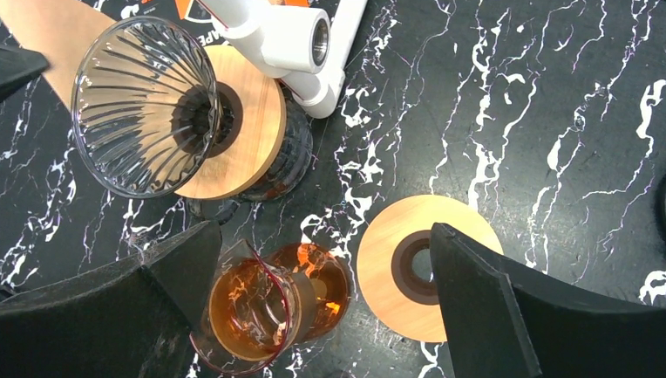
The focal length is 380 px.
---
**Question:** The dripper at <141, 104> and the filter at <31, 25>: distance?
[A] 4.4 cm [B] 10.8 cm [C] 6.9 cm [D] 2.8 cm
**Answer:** B

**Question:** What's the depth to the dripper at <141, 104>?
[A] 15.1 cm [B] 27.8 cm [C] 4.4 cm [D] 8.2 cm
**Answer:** B

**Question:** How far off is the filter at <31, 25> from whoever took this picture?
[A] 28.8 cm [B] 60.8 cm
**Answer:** A

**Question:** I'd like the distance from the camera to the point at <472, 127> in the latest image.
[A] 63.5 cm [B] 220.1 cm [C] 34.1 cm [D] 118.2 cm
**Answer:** C

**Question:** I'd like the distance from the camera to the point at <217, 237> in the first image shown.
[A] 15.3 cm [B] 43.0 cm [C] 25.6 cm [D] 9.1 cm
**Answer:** A

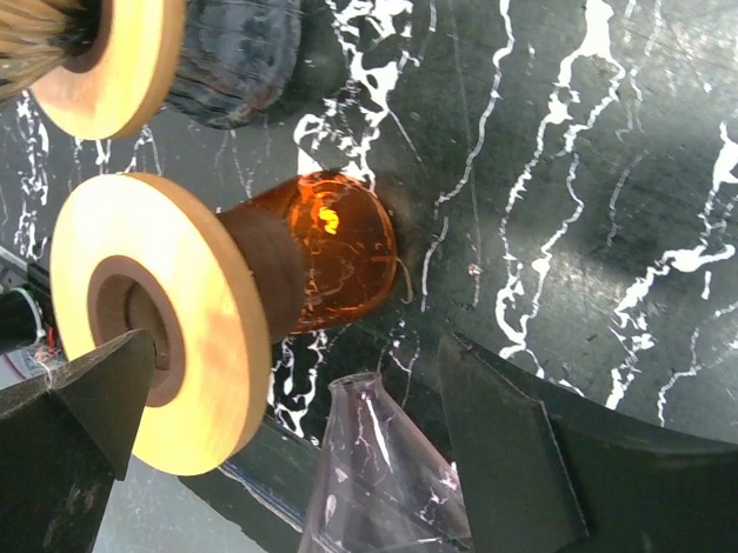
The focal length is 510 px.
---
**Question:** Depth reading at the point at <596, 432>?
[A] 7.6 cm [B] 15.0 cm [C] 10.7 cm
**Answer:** A

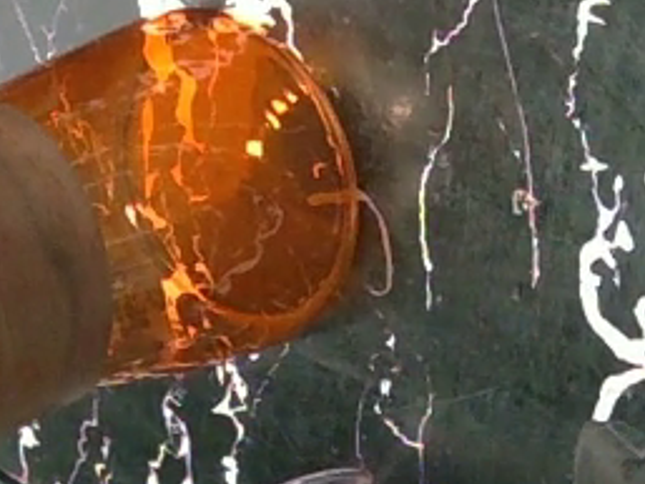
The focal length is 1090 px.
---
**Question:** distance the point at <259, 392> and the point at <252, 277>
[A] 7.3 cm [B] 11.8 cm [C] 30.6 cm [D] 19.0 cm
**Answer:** A

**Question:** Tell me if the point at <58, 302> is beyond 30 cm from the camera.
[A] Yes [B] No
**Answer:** B

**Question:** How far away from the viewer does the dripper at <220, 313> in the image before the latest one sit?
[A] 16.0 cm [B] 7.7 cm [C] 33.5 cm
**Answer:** A

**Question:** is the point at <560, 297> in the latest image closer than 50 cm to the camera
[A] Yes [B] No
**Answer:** A

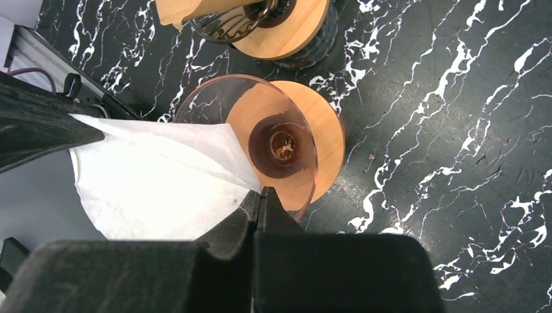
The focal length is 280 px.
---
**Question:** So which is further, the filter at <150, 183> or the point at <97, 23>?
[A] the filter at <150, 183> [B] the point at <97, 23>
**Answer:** B

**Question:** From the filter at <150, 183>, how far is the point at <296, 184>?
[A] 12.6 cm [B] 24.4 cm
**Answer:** A

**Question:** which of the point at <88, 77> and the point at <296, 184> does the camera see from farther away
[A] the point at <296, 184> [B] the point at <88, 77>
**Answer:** B

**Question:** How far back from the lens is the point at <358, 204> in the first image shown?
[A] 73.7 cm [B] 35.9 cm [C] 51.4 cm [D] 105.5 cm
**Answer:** B

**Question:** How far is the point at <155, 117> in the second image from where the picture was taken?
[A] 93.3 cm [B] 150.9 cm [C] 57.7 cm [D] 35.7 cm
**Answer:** D

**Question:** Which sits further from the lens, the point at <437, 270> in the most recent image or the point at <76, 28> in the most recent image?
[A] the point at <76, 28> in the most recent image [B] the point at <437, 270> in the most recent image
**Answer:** A

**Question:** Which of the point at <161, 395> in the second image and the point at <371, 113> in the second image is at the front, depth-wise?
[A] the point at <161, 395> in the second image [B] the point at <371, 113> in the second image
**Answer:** A

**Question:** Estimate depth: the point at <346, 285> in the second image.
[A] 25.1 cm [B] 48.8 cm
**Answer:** A

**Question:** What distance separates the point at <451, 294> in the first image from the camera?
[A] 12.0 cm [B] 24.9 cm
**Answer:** A

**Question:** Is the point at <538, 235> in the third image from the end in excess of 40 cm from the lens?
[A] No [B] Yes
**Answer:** A

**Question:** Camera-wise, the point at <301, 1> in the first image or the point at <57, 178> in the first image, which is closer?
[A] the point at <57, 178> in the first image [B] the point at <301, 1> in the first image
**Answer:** B

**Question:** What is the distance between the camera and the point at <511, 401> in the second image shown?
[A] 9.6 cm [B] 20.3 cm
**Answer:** A

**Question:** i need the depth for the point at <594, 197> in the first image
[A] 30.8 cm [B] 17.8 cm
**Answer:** A

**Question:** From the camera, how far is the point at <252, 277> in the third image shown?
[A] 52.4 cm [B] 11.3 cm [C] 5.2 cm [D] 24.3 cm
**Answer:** D

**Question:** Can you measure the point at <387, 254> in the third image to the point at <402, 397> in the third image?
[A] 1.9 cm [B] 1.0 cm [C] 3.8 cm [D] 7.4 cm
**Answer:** C

